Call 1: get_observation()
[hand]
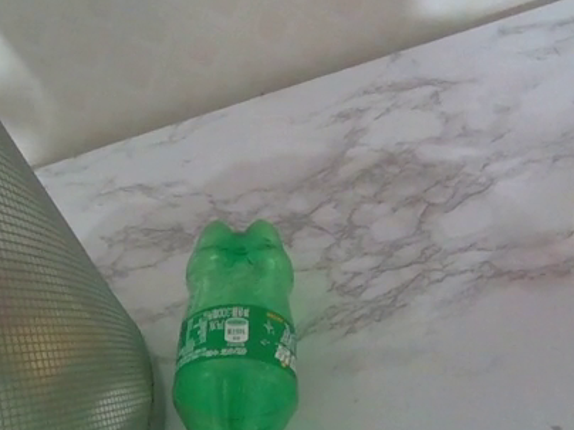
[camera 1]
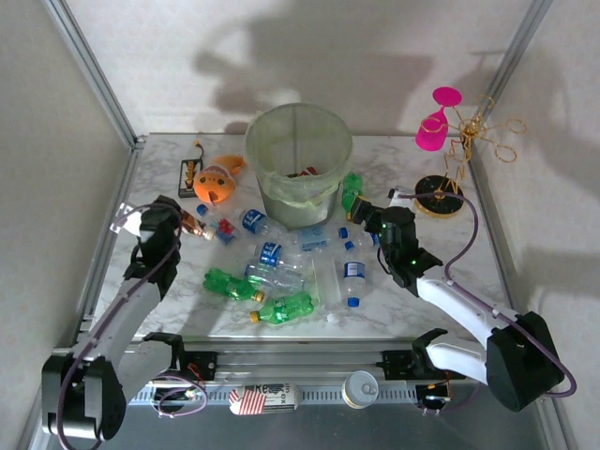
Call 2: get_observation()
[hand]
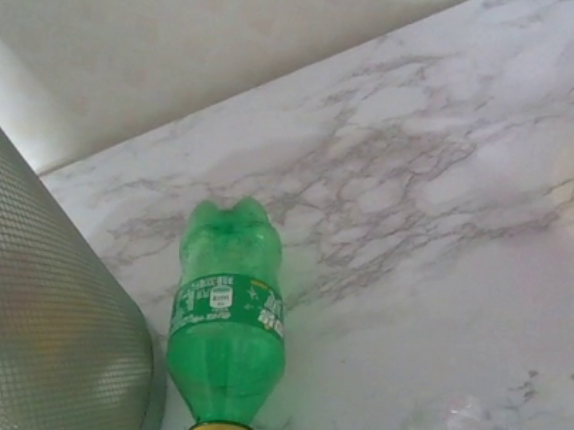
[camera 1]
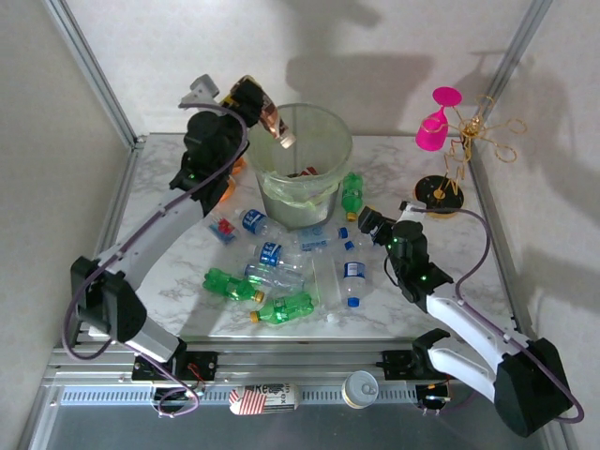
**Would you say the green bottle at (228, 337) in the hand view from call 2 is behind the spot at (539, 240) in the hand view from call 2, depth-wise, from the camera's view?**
no

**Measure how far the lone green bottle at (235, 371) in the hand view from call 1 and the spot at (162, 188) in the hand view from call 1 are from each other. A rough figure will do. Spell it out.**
two hundred forty millimetres

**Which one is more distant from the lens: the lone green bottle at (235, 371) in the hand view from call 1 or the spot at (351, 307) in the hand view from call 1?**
the spot at (351, 307) in the hand view from call 1

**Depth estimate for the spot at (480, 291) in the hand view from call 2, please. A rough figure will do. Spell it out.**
three hundred two millimetres

